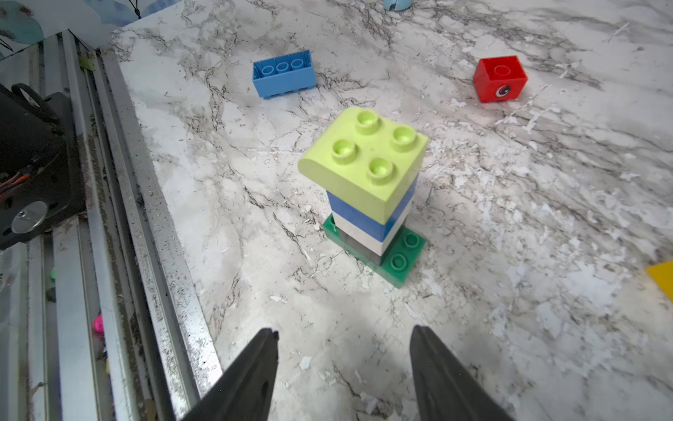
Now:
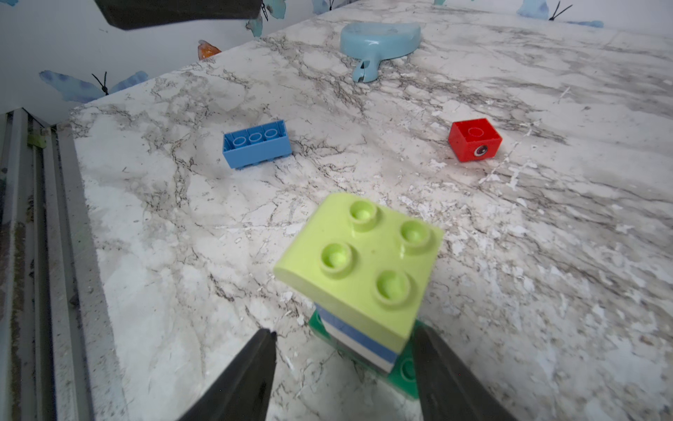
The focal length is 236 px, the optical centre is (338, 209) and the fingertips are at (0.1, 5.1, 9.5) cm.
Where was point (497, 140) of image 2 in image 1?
[522, 80]
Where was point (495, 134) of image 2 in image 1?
[522, 73]
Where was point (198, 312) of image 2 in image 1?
[236, 214]
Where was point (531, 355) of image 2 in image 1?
[503, 269]
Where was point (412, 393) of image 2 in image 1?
[399, 279]
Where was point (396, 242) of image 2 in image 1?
[390, 142]
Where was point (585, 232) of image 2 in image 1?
[587, 176]
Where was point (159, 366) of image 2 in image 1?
[209, 248]
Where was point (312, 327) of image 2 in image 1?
[326, 229]
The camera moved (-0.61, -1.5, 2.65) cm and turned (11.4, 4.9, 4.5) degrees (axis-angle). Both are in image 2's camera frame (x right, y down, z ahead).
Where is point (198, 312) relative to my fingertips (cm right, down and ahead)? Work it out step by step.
In image 1: (236, 214)
Lens distortion: small, but non-square pixels can throw off triangulation
Depth by eye ≈ 16.0 cm
Right of the camera ≈ -9.5 cm
Down from the camera ≈ 6.5 cm
Offset = (right, down, depth) − fingertips = (-9.5, 6.5, 16.0) − (0.1, 5.1, 9.5) = (-9.6, 1.4, 6.5) cm
Between the fingers? no
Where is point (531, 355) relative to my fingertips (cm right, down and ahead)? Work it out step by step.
In image 1: (503, 269)
Lens distortion: small
Without the rotation = (503, 269) rotated by (-11.4, -4.9, -4.5) degrees = (490, 304)
Shift in y = 304 − 355 = -51 px
Pixels from centre = 304 − 209 = 95 px
Depth = (focal length × move down − pixels from centre × move ahead) ÷ shift = (236 × (-1.5) − 95 × 2.65) ÷ (-51) = (-354 − 251.75) ÷ (-51) = -605.75 ÷ (-51) = 11.9 cm
Right of the camera ≈ 9.8 cm
Down from the camera ≈ 6.9 cm
Offset = (right, down, depth) − fingertips = (9.8, 6.9, 11.9) − (0.1, 5.1, 9.5) = (9.7, 1.8, 2.4) cm
Between the fingers? no
